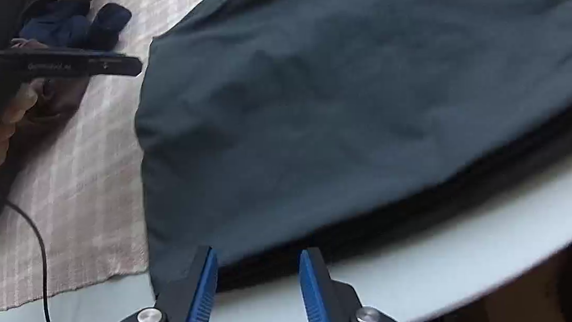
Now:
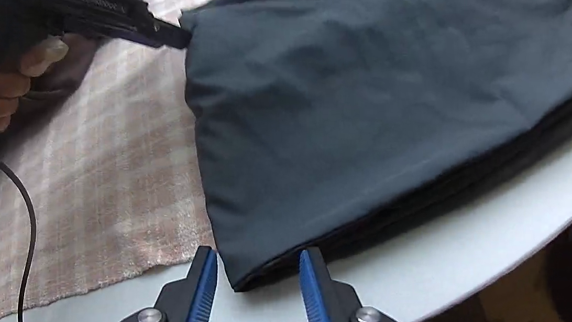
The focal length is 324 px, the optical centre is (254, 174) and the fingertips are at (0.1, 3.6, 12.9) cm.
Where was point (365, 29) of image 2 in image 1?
[292, 57]
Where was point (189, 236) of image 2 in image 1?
[138, 253]
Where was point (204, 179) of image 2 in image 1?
[145, 208]
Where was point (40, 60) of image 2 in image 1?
[17, 109]
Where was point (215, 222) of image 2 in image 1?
[150, 246]
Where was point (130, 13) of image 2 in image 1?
[78, 67]
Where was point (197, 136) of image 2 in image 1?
[141, 172]
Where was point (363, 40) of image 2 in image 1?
[290, 70]
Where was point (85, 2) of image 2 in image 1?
[35, 69]
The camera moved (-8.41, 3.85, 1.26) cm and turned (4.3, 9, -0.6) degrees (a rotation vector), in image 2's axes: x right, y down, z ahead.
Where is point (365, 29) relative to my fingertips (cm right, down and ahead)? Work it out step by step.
In image 1: (292, 57)
Lens distortion: too large to triangulate
Depth by eye ≈ 19.8 cm
Right of the camera ≈ 7.7 cm
Down from the camera ≈ -9.9 cm
From the fingertips = (right, down, depth) - fingertips = (7.7, -9.9, 19.8) - (0.1, 3.6, 12.9) = (7.6, -13.5, 6.9) cm
Between the fingers? no
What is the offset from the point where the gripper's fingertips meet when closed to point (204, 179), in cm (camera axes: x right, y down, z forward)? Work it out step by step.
In image 1: (145, 208)
Lens distortion: small
With the camera's turn undone = (145, 208) rotated by (-4.3, -9, 0.6) degrees = (82, 235)
Shift in x = 82 - 204 = -122 px
Pixels from centre = 82 - 254 = -172 px
Depth = (focal length * move right - pixels from centre * move ahead) / shift = (324 * (-8.41) - (-172) * 1.26) / (-122) = (-2724.84 - (-216.72)) / (-122) = -2508.12 / (-122) = 20.6 cm
Right of the camera = (x - centre x) * depth / focal length = (204 - 254) * 20.6 / 324 = -3.2 cm
Down from the camera = (y - centre y) * depth / focal length = (179 - 174) * 20.6 / 324 = 0.3 cm
From the fingertips = (right, down, depth) - fingertips = (-3.2, 0.3, 20.6) - (0.1, 3.6, 12.9) = (-3.3, -3.3, 7.7) cm
Between the fingers? no
